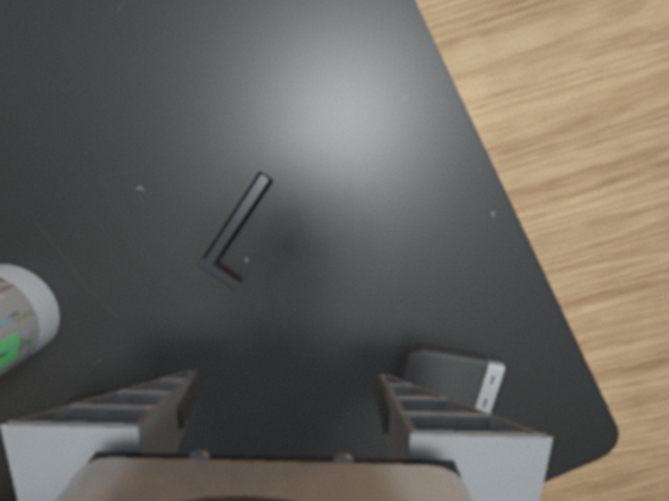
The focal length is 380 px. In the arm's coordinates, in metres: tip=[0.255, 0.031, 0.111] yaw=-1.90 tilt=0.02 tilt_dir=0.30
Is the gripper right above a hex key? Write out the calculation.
Hex key: at (232, 232)
Going straight down, the gripper lands at: (299, 314)
Error right in the picture ~ -0.033 m
Error up in the picture ~ 0.046 m
Picture right, in the arm's axes = (cos(yaw), sin(yaw)) = (cos(-1.90), sin(-1.90)) = (-0.323, -0.946)
Picture up, in the arm's axes = (-sin(yaw), cos(yaw)) = (0.946, -0.323)
Move = error right * picture right + error up * picture up = -0.033 * (-0.323, -0.946) + 0.046 * (0.946, -0.323) = (0.054, 0.016) m
Target = tip + move = (0.255, 0.031) + (0.054, 0.016) = (0.309, 0.047) m
Distance to move = sqrt(0.054**2 + 0.016**2) = 0.056 m
Lined up (within 0.02 m)? 0.056 >= 0.02, so no
